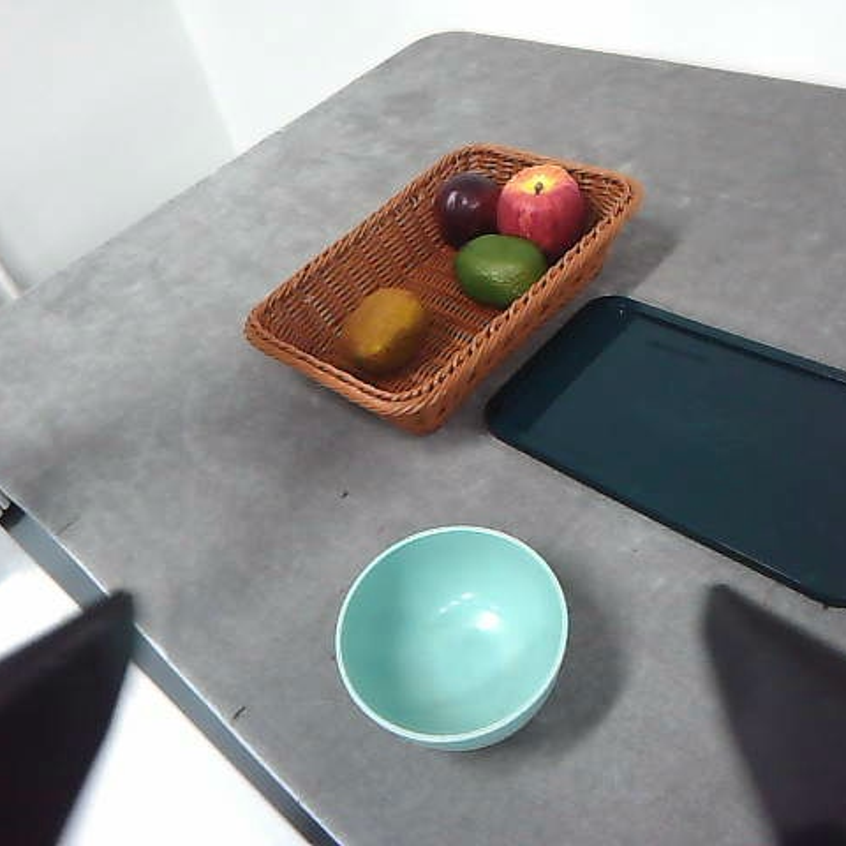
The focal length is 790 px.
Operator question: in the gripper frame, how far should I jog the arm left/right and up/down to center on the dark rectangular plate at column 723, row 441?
right by 19.4 centimetres; down by 12.5 centimetres
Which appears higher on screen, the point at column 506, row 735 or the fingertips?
the fingertips
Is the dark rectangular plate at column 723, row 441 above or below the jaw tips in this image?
above
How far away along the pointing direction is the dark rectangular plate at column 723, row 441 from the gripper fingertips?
36.5 centimetres
